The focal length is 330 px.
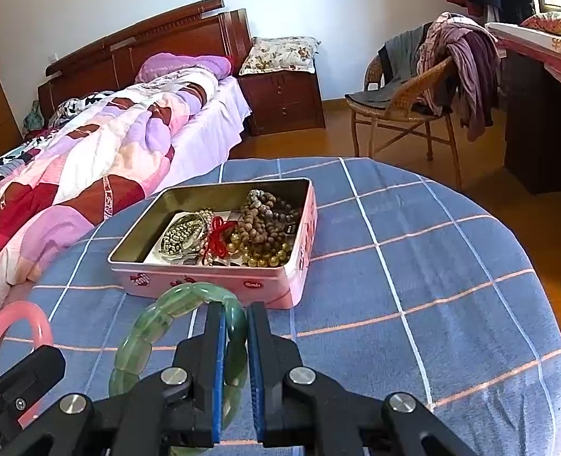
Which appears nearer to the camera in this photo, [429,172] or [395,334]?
[395,334]

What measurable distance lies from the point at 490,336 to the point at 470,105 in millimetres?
997

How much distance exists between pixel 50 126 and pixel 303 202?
2.595 metres

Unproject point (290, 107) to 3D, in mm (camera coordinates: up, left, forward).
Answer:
(800, -85, 2090)

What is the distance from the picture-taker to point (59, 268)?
363mm

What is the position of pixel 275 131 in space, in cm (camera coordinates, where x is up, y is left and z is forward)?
(66.6, 2.1, 220.6)

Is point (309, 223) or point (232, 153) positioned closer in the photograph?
point (309, 223)

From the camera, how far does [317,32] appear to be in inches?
81.99

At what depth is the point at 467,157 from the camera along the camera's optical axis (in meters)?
1.556

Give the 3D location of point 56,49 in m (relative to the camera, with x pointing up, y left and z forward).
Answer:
(1.665, 1.975, 2.144)

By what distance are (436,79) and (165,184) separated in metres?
0.974

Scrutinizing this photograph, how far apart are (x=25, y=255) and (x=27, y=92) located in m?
3.035

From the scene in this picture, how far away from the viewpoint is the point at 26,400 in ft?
0.274

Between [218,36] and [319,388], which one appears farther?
[218,36]

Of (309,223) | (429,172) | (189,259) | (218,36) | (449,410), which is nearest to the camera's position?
(449,410)

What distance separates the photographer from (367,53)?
7.044 feet

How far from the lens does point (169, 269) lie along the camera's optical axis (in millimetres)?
283

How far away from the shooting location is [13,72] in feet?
7.321

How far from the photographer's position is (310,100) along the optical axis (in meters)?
2.047

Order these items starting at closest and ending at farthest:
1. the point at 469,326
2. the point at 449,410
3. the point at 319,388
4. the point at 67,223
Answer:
the point at 319,388 < the point at 449,410 < the point at 469,326 < the point at 67,223

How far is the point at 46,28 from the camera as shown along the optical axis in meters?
2.017

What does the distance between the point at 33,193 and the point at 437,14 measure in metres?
2.712

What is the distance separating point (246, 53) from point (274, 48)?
203 millimetres
